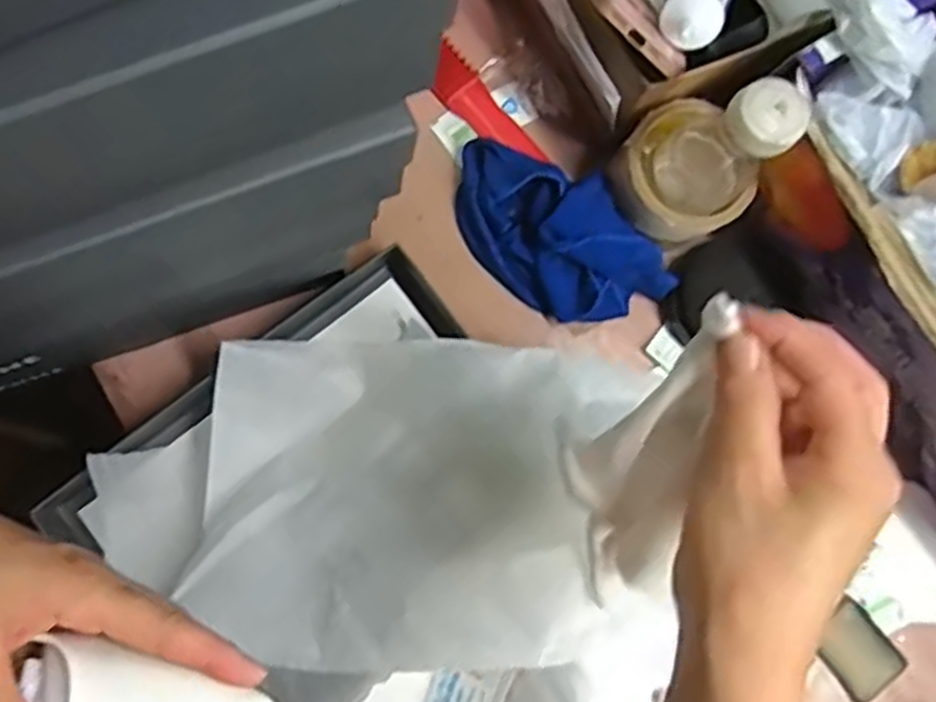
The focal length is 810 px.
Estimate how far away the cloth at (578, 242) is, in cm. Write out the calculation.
Edge pixels: (464, 146), (629, 311)
Physical size ≈ 17.0 cm
Apparent size = √((629 - 464)² + (311 - 146)²) = 233 px
Distance = focal length × physical size / apparent size = 810 × 17.0 / 233 = 59.1 cm
